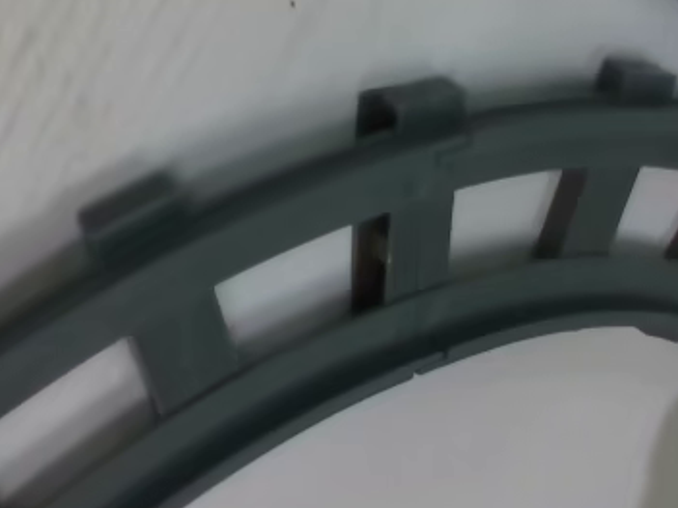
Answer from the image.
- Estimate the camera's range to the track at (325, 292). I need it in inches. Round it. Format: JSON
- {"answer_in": 3}
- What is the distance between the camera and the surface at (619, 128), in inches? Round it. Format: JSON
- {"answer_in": 4}
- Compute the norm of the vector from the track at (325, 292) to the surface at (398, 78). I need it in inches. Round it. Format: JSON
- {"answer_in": 1}
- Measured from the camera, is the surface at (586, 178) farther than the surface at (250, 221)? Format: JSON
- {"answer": true}
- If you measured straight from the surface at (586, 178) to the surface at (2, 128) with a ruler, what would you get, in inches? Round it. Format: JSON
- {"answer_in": 3}
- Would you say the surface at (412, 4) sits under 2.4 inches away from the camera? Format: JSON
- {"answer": false}
